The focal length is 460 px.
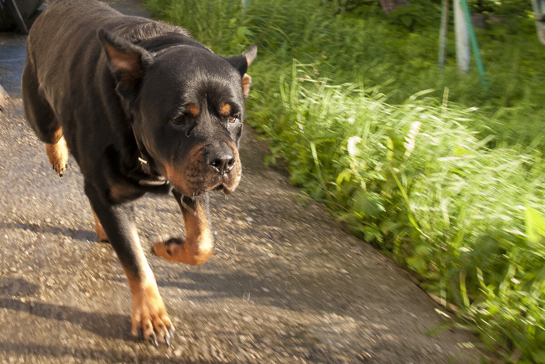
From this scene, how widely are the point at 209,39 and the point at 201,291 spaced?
417cm

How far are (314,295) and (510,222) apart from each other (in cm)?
121

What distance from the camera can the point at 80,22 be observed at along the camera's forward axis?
279 centimetres

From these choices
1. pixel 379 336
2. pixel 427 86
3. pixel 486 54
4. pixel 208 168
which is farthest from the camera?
pixel 486 54

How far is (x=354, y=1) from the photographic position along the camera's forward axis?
8.33 metres

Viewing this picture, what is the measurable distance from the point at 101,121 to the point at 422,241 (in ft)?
6.54

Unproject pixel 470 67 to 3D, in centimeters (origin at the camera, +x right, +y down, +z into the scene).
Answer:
(247, -143, 571)

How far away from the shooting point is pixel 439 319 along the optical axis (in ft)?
8.57

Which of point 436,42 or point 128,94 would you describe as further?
point 436,42

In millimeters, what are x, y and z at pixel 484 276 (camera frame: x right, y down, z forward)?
(1175, 525, 2529)

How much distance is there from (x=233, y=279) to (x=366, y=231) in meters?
1.01

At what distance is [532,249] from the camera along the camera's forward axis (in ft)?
7.85

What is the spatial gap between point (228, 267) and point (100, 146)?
1132mm

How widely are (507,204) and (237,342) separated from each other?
5.91 ft

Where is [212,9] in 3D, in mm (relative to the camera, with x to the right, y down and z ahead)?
(-845, -2418, 6418)

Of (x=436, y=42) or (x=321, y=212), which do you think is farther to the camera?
(x=436, y=42)

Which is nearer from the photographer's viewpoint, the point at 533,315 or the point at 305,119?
the point at 533,315

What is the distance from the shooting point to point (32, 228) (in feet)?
10.2

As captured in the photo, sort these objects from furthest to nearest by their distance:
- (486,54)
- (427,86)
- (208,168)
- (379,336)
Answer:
(486,54) > (427,86) > (379,336) > (208,168)

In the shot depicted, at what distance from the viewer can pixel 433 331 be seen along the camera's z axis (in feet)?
8.05

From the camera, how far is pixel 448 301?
271 cm

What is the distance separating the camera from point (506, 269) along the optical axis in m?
2.46

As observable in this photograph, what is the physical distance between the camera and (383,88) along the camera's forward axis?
16.6ft
